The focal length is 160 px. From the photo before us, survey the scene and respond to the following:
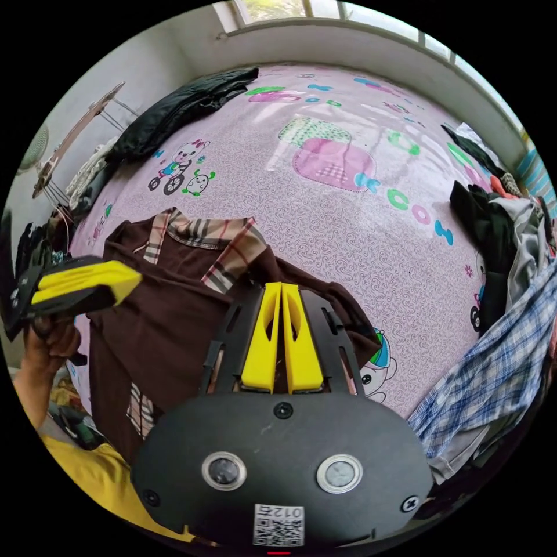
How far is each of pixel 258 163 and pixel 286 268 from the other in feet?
0.71

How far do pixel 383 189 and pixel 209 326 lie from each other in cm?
34.5

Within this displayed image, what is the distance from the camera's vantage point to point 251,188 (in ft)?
0.80

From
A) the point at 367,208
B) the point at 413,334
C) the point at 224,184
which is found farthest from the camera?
the point at 224,184

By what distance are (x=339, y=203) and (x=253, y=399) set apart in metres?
0.26

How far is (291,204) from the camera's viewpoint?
0.23m

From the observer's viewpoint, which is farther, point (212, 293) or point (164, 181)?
point (164, 181)

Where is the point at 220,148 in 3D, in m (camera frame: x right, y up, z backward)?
(-0.136, 0.307, -0.280)

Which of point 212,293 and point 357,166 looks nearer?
point 212,293

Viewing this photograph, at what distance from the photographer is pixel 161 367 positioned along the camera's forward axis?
0.19m

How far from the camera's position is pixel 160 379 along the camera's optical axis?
18.3cm

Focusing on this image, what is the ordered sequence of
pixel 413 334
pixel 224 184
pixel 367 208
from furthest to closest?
pixel 224 184, pixel 367 208, pixel 413 334

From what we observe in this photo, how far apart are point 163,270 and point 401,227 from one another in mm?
384

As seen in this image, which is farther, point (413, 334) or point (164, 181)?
point (164, 181)

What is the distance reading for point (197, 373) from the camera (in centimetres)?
18.0

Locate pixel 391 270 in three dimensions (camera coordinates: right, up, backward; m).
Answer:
(0.158, 0.018, -0.197)

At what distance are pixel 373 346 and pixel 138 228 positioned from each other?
475 millimetres

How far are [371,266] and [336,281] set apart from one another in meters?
0.06

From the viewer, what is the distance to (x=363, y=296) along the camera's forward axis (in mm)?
195

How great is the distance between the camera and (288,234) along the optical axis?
220mm

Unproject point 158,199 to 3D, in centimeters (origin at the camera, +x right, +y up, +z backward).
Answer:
(-27.5, 18.7, -27.6)

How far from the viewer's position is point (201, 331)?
18.9cm

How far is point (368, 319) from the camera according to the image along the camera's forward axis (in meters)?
0.18
